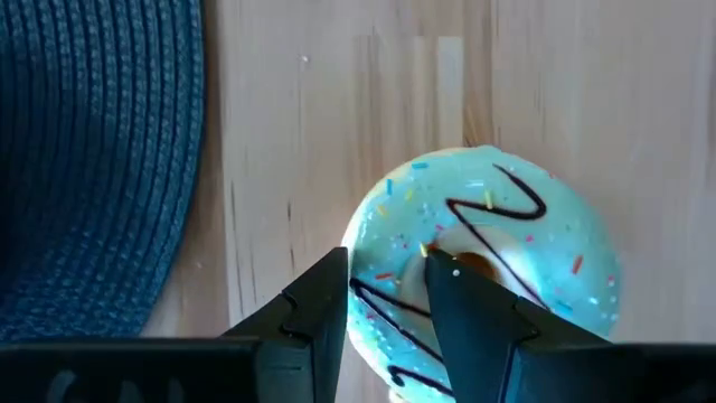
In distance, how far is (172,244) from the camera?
0.128 meters

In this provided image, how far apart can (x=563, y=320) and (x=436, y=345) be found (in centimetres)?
4.5

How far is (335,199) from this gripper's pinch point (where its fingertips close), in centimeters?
3.6

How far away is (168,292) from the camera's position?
13.2 cm

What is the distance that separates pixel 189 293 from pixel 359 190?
0.073m

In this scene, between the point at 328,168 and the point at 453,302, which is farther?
the point at 328,168

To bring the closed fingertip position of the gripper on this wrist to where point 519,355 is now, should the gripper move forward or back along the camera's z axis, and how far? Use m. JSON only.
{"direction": "back", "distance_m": 0.052}

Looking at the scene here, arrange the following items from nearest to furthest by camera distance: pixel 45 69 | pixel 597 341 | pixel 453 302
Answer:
pixel 597 341
pixel 453 302
pixel 45 69

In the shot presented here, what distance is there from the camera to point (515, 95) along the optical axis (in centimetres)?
13.1

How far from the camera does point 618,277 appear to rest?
0.106 m

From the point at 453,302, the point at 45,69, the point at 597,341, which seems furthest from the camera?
the point at 45,69

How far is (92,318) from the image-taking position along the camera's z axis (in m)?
0.131

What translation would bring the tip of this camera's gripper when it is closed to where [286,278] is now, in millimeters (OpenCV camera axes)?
(-37, 8, 24)

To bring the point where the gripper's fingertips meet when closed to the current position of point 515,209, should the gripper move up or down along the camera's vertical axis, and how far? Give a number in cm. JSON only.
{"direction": "up", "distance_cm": 1.8}

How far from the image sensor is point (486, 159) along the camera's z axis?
101 millimetres

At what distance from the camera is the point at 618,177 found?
0.441 feet

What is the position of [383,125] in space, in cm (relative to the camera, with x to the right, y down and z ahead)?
(0.8, -2.9, 13.1)

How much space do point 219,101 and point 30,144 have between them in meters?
0.067

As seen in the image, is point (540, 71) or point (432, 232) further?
point (540, 71)

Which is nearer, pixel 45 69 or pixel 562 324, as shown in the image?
pixel 562 324

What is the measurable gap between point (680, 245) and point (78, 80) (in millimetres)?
229

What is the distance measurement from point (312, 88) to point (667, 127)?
0.132 meters

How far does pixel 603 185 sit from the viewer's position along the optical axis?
135 mm

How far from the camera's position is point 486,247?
0.330 ft

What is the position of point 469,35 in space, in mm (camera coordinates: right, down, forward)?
(39, -61, 129)

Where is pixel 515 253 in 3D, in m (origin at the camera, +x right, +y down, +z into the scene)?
(0.043, 0.013, 0.101)
